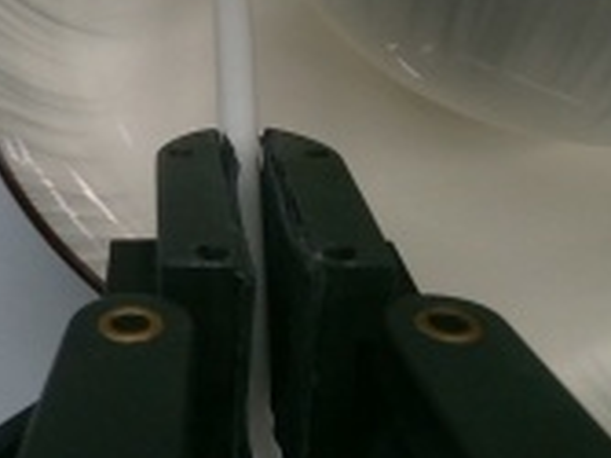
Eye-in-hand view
Distance of the white plate @ (96,23) from the lens?
=> 14.7 centimeters
need distance the spot at pixel (503,141) to the white plate @ (96,23)
=> 7.8 centimeters
Which one is closer up, the spot at pixel (609,133) or the spot at pixel (488,269)?
=> the spot at pixel (609,133)
